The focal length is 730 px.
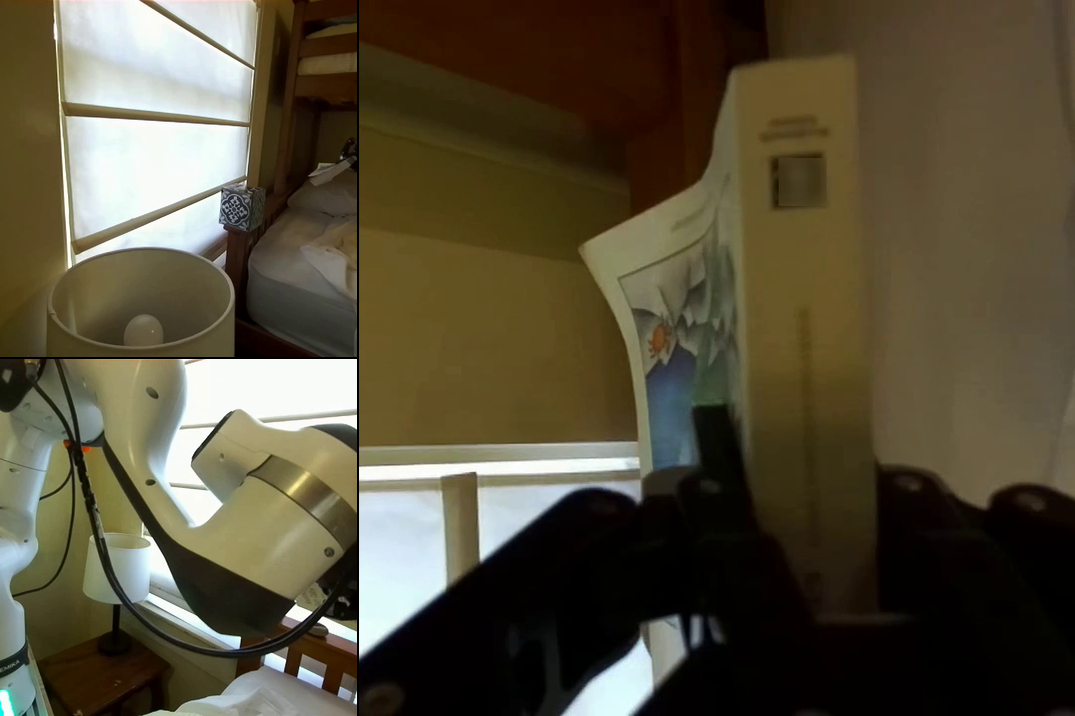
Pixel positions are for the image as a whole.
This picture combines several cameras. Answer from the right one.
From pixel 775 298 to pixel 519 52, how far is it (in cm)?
40.7

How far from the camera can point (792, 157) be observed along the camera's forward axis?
10.9cm

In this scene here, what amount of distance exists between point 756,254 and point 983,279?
371 millimetres

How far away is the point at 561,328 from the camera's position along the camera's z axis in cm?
54.3

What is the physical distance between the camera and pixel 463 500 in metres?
0.475

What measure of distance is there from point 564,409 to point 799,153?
44.9 cm

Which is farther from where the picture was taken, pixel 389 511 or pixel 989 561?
pixel 389 511

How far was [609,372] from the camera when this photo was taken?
1.859ft

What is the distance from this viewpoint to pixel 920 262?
47.7cm

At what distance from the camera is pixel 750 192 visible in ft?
0.358

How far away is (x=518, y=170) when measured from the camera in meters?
0.557

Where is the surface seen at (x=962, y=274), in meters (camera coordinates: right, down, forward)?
(0.147, -0.050, 0.458)

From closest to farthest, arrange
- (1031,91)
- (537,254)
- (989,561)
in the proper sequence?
(989,561)
(1031,91)
(537,254)

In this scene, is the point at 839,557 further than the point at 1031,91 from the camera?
No

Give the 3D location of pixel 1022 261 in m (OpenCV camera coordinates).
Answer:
(0.171, -0.055, 0.434)

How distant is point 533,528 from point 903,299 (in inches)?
16.02

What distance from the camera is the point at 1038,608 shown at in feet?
0.308
